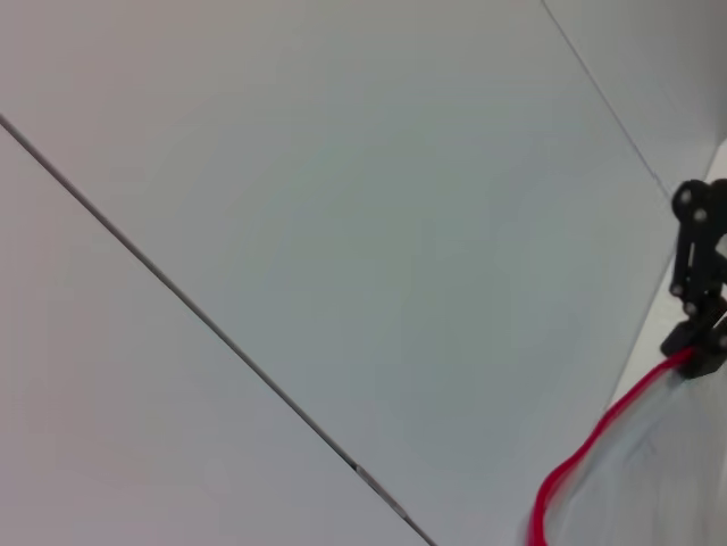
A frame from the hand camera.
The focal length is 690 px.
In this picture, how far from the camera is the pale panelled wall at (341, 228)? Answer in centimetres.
41.5 centimetres.
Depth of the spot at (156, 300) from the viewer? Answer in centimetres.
34.2 centimetres.
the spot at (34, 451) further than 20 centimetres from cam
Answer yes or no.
Yes.
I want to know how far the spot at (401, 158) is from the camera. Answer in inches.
17.9 inches.
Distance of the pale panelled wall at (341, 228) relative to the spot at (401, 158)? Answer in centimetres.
7.3 centimetres.
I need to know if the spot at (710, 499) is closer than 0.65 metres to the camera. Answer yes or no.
Yes.
